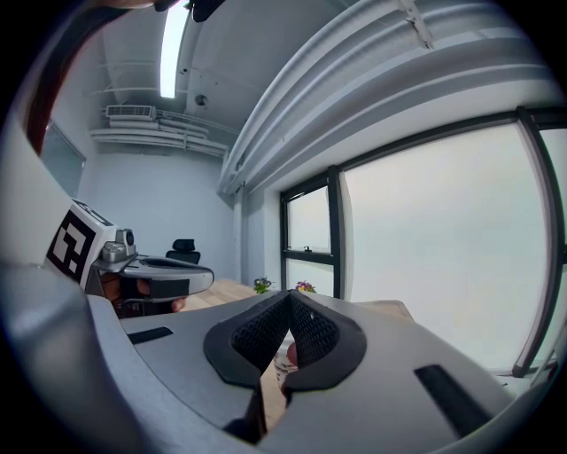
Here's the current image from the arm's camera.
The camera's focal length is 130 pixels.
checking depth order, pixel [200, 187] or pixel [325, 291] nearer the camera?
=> pixel [325, 291]
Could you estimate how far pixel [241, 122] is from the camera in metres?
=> around 2.14m
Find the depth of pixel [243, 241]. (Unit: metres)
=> around 2.29m
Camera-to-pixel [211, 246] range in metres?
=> around 2.28m
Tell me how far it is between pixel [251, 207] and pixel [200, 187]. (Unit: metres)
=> around 1.12m
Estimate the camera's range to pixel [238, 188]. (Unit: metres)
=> around 2.20m
